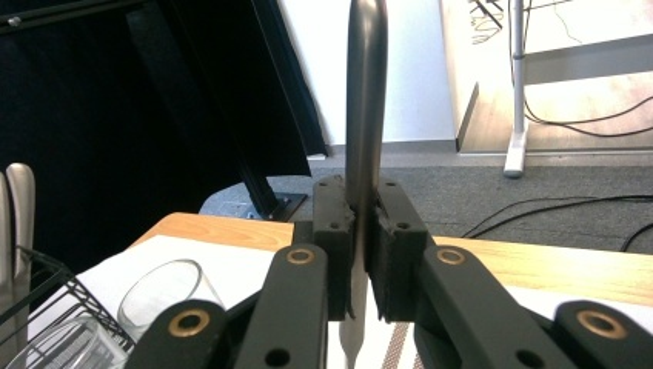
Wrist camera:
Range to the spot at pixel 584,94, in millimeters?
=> 1759 millimeters
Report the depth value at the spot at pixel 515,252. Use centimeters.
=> 33.1 centimeters
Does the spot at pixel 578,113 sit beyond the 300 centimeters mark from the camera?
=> no
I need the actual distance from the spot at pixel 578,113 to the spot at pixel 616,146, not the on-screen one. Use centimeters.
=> 34.9 centimeters
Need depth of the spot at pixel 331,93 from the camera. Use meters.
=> 1.843 meters
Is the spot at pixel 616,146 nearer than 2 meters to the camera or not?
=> yes
